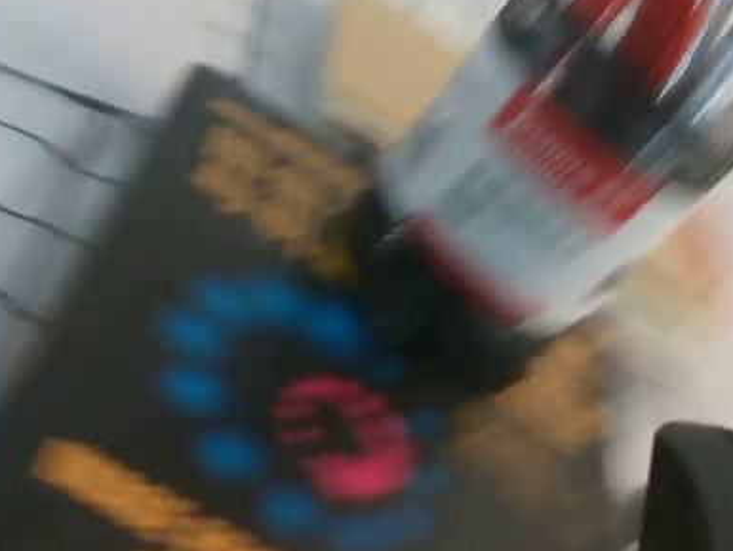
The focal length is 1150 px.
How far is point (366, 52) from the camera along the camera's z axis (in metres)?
0.509

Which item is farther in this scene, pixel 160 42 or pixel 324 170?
pixel 160 42

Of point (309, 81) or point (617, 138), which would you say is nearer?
point (617, 138)

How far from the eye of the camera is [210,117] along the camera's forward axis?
1.225 feet

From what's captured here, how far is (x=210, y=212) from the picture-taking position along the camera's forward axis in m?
0.332

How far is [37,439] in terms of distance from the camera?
0.234 m

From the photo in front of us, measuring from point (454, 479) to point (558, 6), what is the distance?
13.0cm

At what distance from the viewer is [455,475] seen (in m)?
0.318

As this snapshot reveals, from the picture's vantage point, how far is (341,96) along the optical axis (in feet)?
1.525

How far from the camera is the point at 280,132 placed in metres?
0.393

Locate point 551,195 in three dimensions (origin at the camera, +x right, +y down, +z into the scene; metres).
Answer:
(0.050, -0.022, 0.319)

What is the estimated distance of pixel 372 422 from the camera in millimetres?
310

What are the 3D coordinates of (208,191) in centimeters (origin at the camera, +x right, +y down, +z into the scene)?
(-4.7, -2.5, 34.0)

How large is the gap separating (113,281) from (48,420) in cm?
5.5

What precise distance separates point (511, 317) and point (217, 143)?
0.352 feet

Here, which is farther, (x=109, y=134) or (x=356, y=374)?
(x=109, y=134)

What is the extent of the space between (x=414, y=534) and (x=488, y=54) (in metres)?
0.135

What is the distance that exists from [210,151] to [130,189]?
4.3cm

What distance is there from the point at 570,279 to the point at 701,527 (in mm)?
236

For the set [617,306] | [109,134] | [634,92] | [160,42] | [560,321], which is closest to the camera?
[634,92]

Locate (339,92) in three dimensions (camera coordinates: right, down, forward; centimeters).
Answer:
(-1.1, -7.4, 46.4)

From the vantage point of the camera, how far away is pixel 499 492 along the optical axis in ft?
1.070

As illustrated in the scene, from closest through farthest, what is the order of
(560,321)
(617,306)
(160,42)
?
(560,321)
(160,42)
(617,306)
